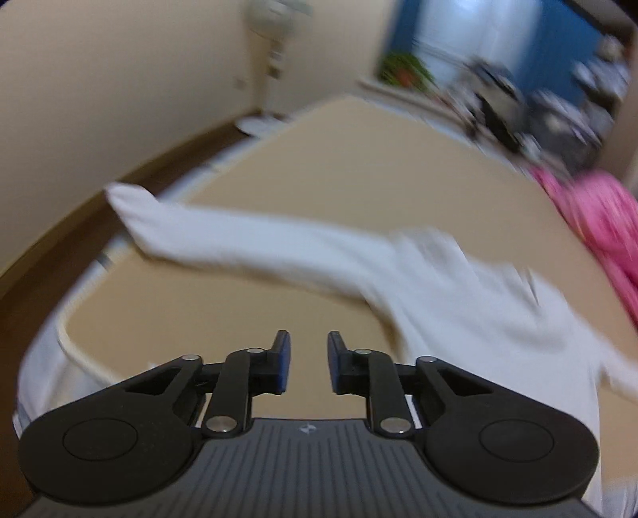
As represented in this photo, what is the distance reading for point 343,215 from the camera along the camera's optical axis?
56.0 centimetres

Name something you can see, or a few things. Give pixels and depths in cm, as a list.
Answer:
- tan worktop [339, 167]: 73.3 cm
- white long-sleeved shirt [459, 295]: 44.0 cm

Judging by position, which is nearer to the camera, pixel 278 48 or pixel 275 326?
pixel 275 326

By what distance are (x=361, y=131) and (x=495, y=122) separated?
4.570 feet

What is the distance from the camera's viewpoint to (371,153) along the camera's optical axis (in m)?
0.880

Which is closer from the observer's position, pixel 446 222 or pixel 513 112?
pixel 446 222

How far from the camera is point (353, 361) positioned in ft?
0.343

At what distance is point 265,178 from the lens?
604mm

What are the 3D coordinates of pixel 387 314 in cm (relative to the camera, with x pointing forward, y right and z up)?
(39.2, 10.1, -6.3)

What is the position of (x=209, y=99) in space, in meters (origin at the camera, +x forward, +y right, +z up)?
(1.500, -0.617, 1.010)

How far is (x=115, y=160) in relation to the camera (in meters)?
1.159

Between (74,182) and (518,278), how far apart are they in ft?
5.271

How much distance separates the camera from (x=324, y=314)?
37.2 cm

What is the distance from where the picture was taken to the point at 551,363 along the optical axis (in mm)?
325

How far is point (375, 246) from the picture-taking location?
502mm

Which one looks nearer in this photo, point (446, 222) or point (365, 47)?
point (446, 222)

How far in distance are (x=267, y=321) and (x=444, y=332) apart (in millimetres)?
241

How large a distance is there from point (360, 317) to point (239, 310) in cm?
15.4
